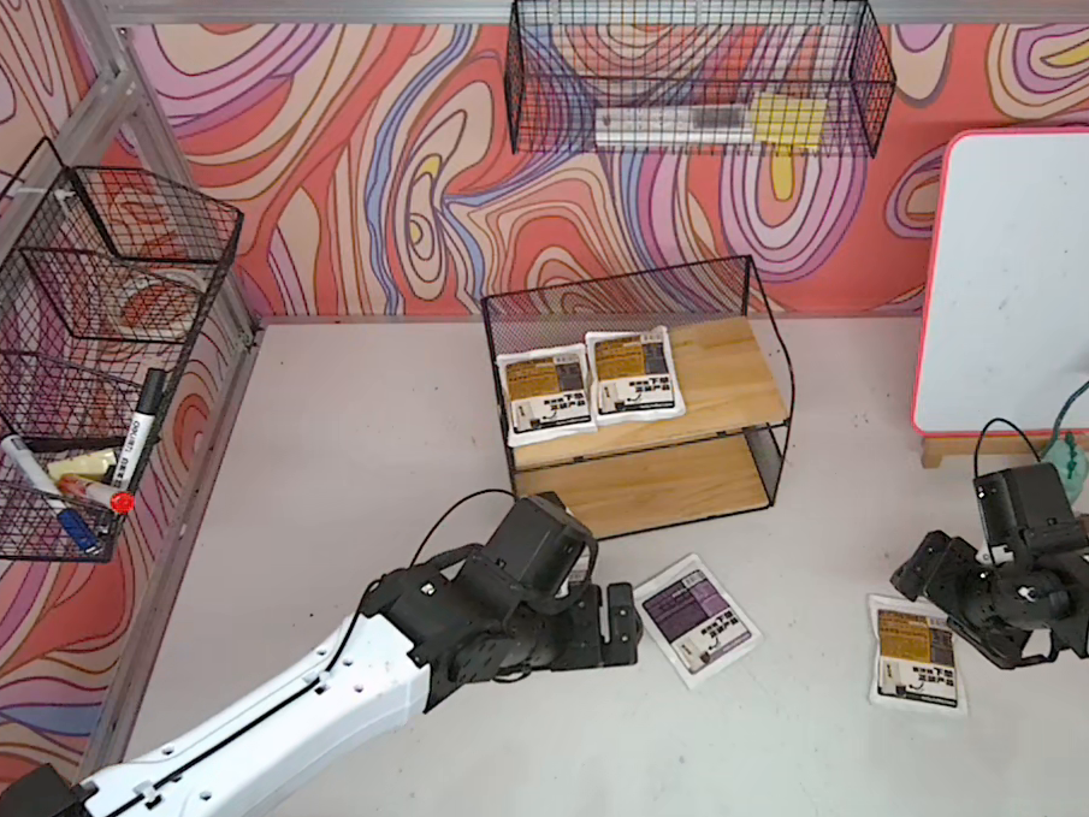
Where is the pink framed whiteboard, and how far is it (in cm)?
(1035, 273), 96.3 cm
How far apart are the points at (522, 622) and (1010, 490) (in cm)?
38.9
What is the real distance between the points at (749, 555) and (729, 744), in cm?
21.2
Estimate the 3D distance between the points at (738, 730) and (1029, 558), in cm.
36.1
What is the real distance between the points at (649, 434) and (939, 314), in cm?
35.9
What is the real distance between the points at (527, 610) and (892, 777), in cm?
43.4
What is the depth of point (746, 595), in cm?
96.1
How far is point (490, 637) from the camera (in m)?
0.57
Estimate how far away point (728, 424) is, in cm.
90.5
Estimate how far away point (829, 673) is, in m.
0.91
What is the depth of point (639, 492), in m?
1.03
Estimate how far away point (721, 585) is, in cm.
96.2
